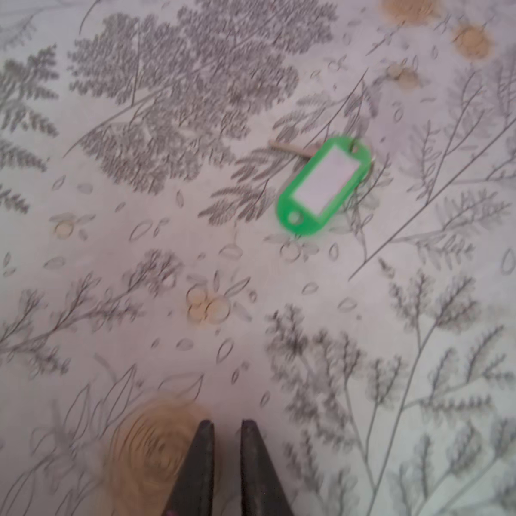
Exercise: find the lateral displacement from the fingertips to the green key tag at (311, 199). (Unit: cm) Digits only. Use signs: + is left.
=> -3.6
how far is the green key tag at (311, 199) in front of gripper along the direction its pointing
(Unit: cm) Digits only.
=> 5.8
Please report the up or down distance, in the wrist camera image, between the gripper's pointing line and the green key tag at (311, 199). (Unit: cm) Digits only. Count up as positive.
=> 5.9
